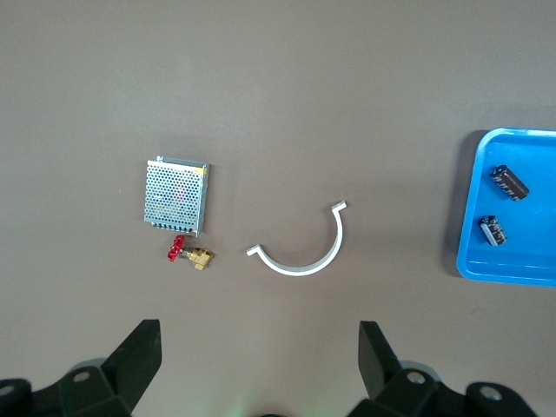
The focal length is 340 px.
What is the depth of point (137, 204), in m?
0.632
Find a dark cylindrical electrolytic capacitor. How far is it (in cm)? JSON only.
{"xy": [506, 180], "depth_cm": 55.4}
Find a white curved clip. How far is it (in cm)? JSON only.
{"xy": [296, 271], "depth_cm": 62.0}
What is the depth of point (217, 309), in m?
0.666
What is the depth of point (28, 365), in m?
0.718
